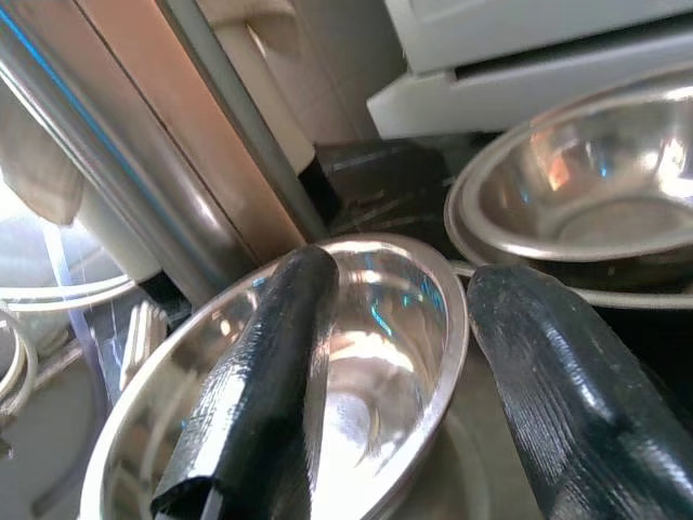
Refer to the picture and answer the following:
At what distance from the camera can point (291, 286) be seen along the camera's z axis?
0.256 ft

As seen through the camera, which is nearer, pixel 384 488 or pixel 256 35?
pixel 384 488

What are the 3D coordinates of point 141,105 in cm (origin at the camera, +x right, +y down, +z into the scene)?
(-11.3, -7.9, 23.9)

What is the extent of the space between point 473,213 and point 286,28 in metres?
0.308

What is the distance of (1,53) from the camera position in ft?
0.723

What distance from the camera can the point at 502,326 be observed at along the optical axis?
0.260ft

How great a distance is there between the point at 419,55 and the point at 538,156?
0.894ft

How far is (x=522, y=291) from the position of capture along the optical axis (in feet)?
0.252

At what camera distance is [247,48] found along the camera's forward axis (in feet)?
1.168

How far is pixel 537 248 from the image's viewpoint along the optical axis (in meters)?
0.149

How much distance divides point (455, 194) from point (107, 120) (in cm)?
19.0

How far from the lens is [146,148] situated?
247 mm

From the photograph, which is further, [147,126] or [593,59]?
[593,59]

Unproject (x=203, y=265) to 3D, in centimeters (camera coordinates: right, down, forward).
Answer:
(-9.3, 1.0, 28.1)

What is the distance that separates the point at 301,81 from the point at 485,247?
1.485ft

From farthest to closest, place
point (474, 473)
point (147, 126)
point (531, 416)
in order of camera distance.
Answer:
point (147, 126) → point (474, 473) → point (531, 416)

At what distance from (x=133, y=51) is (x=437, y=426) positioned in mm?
235

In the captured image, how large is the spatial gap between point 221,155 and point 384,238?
137mm

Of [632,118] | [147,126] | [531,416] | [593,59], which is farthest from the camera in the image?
[593,59]

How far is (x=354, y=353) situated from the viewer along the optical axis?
186 millimetres

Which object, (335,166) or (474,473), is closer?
(474,473)

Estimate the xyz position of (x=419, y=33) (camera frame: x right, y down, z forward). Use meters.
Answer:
(0.069, -0.208, 0.418)

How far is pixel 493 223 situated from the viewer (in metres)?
0.188
